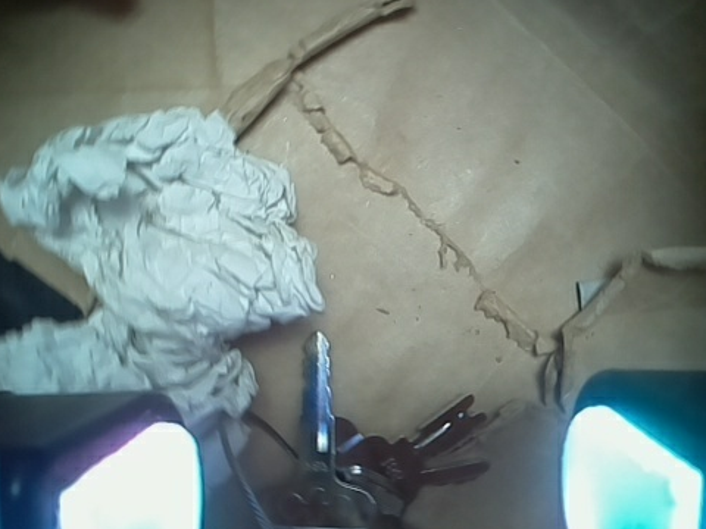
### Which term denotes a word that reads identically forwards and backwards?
Such a word is called a palindrome.

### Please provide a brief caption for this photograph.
Cluttered brown surface between gripper fingers

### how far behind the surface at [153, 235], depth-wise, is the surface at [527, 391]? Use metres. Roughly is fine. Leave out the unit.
0.04

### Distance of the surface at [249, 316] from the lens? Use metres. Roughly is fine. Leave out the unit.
0.10

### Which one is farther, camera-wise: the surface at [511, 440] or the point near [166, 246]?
surface at [511, 440]

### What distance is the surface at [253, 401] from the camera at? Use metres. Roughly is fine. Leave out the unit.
0.13

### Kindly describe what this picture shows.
The picture shows crumpled white material and a bunch of metal keys on a torn, brown, paper-like surface, with two brightly lit gripper fingers at the lower corners.

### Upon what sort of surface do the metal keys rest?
The keys rest on a brown, paper-like surface.

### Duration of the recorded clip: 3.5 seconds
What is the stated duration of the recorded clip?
The stated duration of the recorded clip is 3.5 seconds.

